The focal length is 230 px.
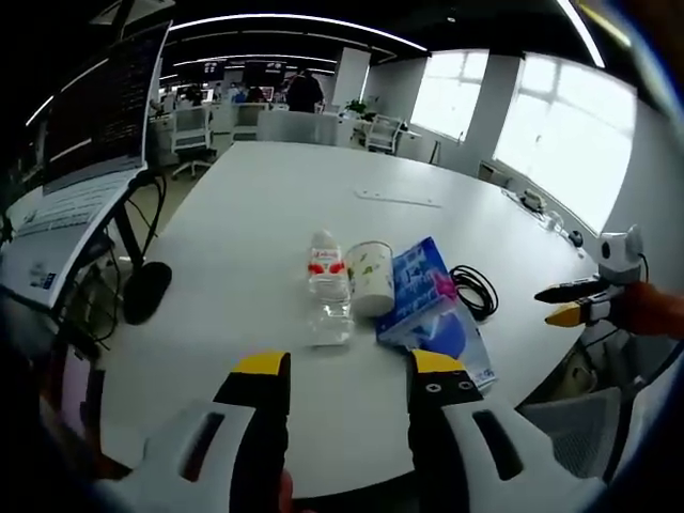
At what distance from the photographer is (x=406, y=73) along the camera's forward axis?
3673mm

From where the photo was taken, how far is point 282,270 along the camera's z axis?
31.7 cm

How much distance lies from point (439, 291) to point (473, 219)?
556mm

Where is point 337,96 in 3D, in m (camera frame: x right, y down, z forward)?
(-0.287, -3.880, 4.550)

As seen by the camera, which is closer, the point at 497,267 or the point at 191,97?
the point at 497,267

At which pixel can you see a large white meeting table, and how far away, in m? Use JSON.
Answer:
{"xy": [268, 204], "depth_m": 0.459}

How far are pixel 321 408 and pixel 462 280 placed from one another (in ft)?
1.048

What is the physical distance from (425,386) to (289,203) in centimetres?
47.0

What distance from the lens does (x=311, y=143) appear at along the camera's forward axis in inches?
40.69

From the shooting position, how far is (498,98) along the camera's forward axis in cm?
192.8

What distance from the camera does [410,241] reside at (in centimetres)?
45.5

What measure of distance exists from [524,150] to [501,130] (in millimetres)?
421

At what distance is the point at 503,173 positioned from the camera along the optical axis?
206.6cm

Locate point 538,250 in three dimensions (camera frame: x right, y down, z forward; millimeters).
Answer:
(713, -16, 628)

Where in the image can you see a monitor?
(102, 108)

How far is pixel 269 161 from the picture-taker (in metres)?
0.691

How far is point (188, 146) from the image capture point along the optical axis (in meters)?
1.960

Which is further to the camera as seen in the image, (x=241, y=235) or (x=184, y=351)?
(x=241, y=235)

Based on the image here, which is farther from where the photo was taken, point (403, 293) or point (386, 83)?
point (386, 83)
